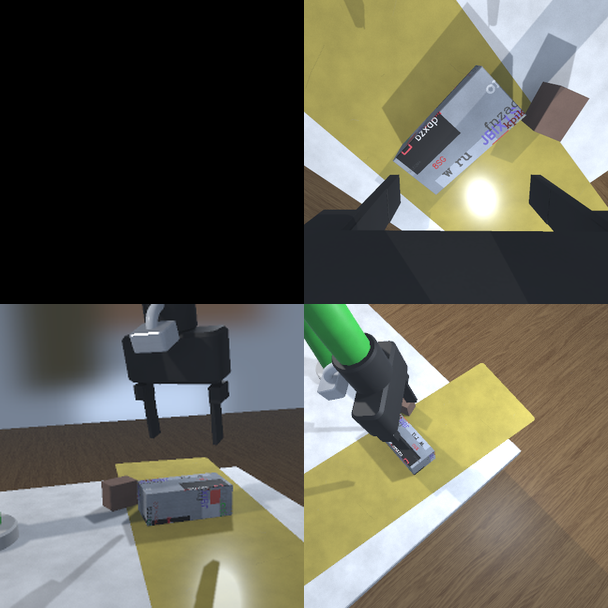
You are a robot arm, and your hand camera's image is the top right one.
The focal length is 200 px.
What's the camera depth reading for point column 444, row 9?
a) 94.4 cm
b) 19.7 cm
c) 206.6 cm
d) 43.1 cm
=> b
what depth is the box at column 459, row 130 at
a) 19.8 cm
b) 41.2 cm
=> a
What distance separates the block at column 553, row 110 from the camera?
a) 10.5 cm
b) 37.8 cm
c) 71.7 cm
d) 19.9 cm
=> d
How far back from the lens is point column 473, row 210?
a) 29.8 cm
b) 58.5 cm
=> a
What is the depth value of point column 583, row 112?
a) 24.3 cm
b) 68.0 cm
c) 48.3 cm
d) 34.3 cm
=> a
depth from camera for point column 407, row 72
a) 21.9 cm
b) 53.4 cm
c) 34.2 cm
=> a
